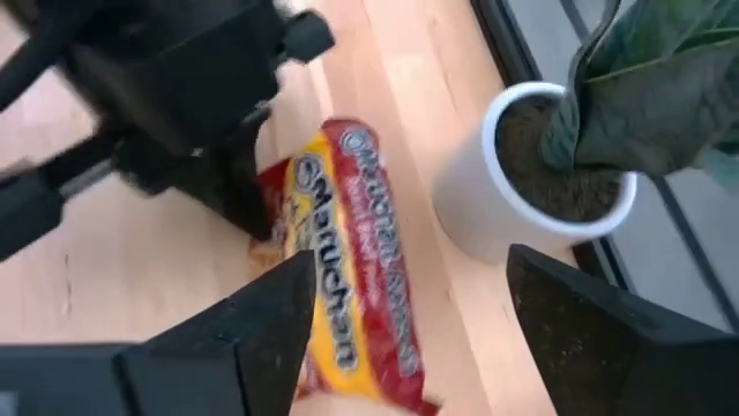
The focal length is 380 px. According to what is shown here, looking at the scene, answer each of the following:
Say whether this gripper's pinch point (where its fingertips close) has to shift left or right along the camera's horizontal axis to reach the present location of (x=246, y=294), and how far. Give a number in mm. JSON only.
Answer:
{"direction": "left", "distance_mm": 37}

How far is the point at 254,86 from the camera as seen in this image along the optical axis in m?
0.138

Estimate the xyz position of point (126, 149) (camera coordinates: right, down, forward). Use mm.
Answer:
(-111, -27, 169)

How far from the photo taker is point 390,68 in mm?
296

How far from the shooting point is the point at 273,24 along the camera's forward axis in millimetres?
138

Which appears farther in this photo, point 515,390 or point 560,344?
point 515,390

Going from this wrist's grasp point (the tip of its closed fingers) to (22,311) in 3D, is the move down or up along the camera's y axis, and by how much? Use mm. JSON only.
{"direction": "down", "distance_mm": 34}

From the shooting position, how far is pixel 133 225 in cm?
21.6

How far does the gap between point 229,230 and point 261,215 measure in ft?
0.073

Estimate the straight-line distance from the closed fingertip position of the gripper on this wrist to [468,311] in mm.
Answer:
152

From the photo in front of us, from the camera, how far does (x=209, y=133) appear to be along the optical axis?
0.440 ft

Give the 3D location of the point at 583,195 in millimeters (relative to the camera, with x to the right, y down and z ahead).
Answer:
(117, -7, 205)

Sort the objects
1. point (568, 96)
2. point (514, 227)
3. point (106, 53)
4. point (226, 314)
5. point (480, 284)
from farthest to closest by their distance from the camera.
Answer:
point (480, 284), point (514, 227), point (568, 96), point (106, 53), point (226, 314)

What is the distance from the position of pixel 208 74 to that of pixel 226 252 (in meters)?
0.123

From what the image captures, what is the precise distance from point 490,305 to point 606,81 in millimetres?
148

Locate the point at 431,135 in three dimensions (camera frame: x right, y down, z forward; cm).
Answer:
(4.6, -5.5, 28.3)

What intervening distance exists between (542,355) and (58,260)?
240mm

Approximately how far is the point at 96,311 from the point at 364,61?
24.0 cm

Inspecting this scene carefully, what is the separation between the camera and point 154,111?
0.406 feet

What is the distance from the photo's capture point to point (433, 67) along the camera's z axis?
306 mm

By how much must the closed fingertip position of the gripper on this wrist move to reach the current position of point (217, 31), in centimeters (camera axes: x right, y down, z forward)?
(-6.1, -7.7, 1.4)

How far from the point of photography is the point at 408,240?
0.251m

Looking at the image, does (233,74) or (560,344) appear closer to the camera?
(560,344)

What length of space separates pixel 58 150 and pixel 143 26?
149 millimetres

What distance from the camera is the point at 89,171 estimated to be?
0.523 ft

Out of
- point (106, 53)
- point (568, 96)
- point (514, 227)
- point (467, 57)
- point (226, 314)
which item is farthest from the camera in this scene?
point (467, 57)

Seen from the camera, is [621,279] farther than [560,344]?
Yes
